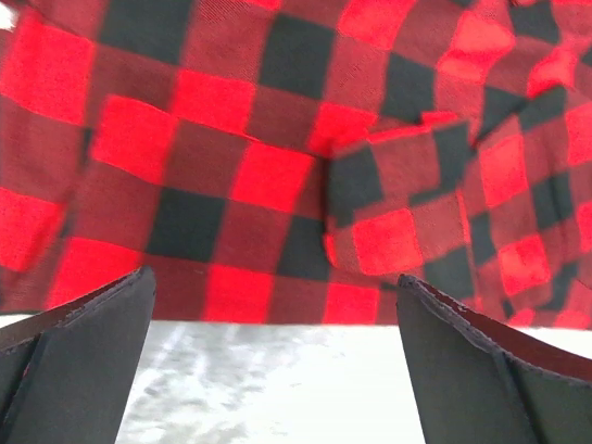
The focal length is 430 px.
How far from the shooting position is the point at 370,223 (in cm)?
26.3

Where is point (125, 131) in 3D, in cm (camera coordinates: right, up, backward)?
(-8.3, 4.4, -20.7)

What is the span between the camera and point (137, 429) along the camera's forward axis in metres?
0.252

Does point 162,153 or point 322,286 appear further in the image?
point 322,286

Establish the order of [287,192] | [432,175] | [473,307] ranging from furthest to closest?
[473,307], [432,175], [287,192]

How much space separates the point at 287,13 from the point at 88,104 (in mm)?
110

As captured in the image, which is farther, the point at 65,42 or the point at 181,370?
the point at 181,370

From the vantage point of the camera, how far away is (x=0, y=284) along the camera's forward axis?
7.93 inches

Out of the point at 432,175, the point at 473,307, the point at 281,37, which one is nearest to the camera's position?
the point at 281,37

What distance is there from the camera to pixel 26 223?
20.0 centimetres

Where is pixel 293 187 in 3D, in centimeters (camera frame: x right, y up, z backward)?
(-0.1, 2.0, -24.9)

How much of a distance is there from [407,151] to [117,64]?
0.168 m

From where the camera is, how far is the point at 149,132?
0.210 metres

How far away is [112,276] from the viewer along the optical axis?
0.220 meters

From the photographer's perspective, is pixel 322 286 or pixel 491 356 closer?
pixel 491 356

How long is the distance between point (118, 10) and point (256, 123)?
84mm

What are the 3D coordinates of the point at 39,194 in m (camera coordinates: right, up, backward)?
(-0.122, 0.013, -0.200)

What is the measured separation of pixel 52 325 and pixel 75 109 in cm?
14.2

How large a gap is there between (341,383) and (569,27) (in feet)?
0.989

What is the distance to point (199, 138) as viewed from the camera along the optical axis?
21.9 centimetres

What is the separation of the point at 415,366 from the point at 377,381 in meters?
0.211

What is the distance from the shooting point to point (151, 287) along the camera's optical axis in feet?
0.483

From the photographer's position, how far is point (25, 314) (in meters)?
0.201
